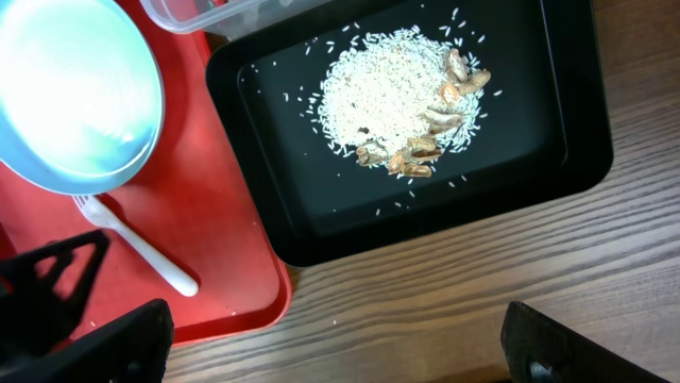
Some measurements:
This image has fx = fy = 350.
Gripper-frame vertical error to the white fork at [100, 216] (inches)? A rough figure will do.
4 inches down.
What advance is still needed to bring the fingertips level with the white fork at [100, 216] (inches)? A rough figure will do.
9 inches.
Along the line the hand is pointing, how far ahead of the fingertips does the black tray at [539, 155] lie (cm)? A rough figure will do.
20 centimeters.
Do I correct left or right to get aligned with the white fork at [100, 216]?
Left.
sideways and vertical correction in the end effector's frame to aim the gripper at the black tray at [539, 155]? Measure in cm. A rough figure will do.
17 centimeters to the right; 2 centimeters down.
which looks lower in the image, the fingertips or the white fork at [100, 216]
The fingertips.
